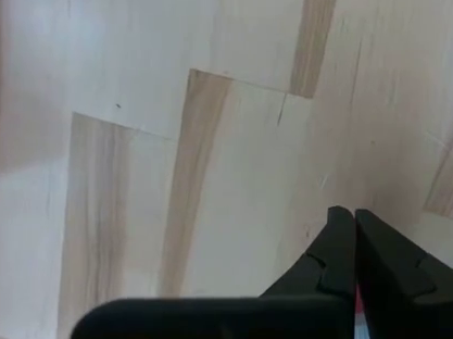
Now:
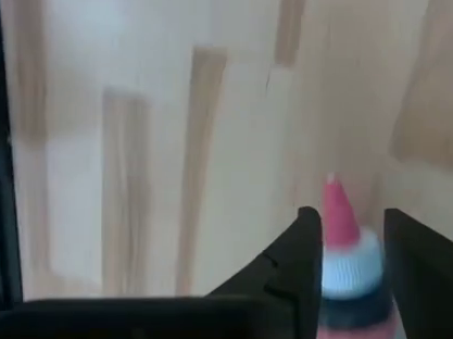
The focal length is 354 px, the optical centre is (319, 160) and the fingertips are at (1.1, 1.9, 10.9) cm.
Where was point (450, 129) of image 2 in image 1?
out of view
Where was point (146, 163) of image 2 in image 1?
[122, 204]
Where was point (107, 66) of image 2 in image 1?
[78, 90]
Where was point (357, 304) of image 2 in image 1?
out of view
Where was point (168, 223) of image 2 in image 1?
[145, 272]
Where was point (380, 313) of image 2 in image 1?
out of view
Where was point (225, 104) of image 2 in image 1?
[226, 139]
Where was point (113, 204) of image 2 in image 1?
[76, 252]
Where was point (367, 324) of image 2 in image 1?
out of view
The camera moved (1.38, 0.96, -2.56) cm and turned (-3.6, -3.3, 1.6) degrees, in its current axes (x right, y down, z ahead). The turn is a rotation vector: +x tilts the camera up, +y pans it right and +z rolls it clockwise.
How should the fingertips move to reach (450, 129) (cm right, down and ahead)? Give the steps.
Same point in image 1: out of view, so can't triangulate
Depth ~ 13.1 cm
Right of the camera = (x - centre x) * depth / focal length = (450 - 319) * 13.1 / 354 = 4.8 cm
Down from the camera = (y - centre y) * depth / focal length = (129 - 160) * 13.1 / 354 = -1.1 cm
From the fingertips = (right, down, depth) - fingertips = (4.8, -1.1, 13.1) - (1.1, 1.9, 10.9) = (3.7, -3.0, 2.2) cm
Would the fingertips close on that exact spot? no
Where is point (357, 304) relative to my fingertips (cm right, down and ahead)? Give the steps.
Same point in image 1: out of view, so can't triangulate
Depth ~ 11.9 cm
Right of the camera = (x - centre x) * depth / focal length = (357 - 319) * 11.9 / 354 = 1.3 cm
Down from the camera = (y - centre y) * depth / focal length = (304 - 160) * 11.9 / 354 = 4.8 cm
From the fingertips = (right, down, depth) - fingertips = (1.3, 4.8, 11.9) - (1.1, 1.9, 10.9) = (0.2, 2.9, 1.0) cm
Would the fingertips close on that exact spot? no
